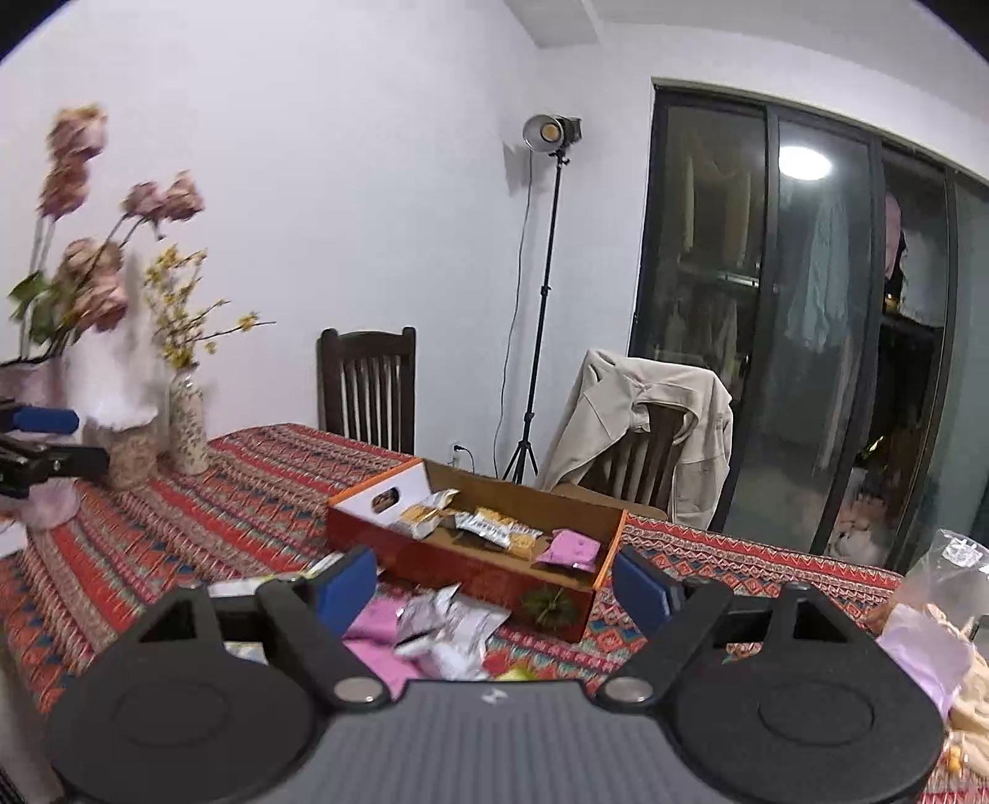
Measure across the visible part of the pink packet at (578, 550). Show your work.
Actual size ≈ 6.2 cm
Endpoints: (550, 544), (596, 554)
Size in pixels = √((596 - 550)² + (554 - 544)²) = 47 px
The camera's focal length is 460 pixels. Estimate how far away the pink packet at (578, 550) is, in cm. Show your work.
Depth = focal length · actual size / size in pixels = 460 · 6.2 / 47 = 60.7 cm
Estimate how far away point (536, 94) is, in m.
1.72
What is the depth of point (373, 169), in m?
1.07
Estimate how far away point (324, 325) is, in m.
1.08
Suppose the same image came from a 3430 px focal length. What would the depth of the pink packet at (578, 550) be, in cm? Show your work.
Depth = focal length · actual size / size in pixels = 3430 · 6.2 / 47 = 452.5 cm
